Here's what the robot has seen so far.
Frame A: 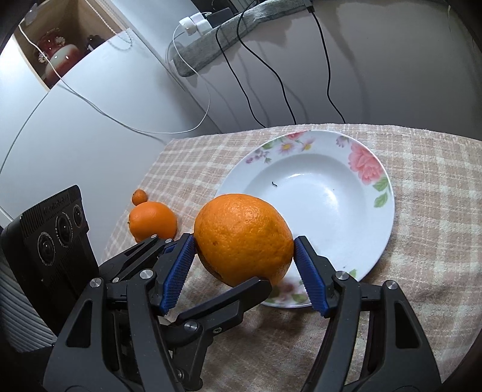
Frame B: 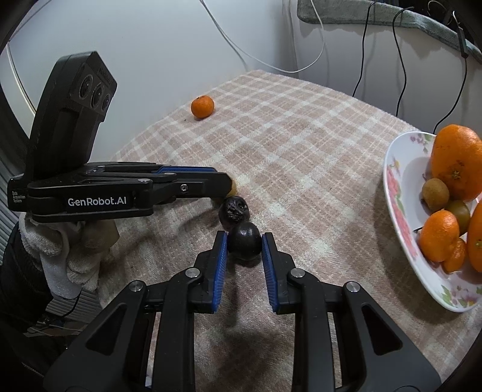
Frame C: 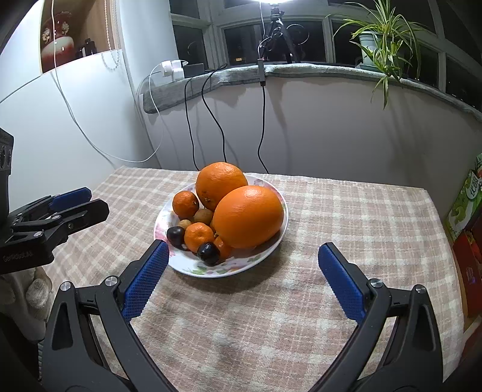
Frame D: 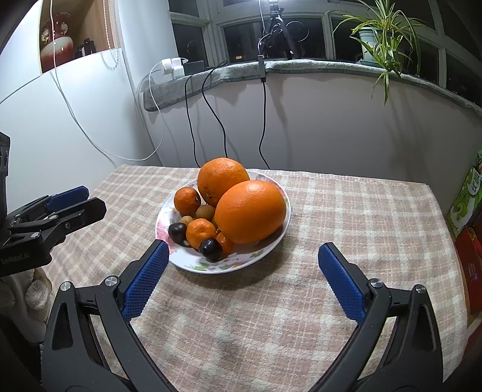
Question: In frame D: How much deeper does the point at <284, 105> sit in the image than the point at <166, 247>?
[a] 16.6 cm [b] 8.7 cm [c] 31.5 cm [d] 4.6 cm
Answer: [c]

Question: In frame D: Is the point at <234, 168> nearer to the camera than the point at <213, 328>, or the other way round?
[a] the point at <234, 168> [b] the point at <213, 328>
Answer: [b]

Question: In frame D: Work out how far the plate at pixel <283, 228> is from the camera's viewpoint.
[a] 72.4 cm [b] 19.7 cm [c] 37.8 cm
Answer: [b]

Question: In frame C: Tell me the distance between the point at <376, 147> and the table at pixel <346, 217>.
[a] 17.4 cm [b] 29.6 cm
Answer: [b]

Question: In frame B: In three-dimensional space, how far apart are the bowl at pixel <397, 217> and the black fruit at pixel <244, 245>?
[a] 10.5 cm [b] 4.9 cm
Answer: [a]

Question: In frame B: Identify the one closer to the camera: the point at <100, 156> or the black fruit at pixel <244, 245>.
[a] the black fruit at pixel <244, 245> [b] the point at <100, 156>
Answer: [a]

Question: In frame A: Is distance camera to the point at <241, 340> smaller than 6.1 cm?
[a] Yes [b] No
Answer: [b]

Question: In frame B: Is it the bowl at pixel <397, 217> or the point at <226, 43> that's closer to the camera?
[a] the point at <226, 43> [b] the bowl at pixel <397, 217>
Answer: [b]

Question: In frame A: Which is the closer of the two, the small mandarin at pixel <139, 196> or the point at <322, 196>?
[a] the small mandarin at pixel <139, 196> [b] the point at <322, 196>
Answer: [b]

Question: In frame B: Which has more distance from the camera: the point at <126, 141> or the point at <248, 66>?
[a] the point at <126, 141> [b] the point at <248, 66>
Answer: [b]

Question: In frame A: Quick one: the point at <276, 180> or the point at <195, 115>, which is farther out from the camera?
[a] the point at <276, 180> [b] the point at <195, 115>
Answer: [b]

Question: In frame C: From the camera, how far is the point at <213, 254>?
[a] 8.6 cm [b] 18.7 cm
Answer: [b]

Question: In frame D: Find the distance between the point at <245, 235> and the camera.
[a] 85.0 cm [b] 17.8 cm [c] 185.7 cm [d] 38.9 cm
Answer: [b]

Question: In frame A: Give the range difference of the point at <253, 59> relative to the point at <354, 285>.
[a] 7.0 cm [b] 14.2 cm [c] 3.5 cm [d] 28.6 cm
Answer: [d]

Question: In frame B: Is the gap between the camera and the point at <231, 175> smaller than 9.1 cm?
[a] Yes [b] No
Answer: [b]

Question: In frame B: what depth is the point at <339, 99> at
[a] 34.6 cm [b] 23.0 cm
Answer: [b]

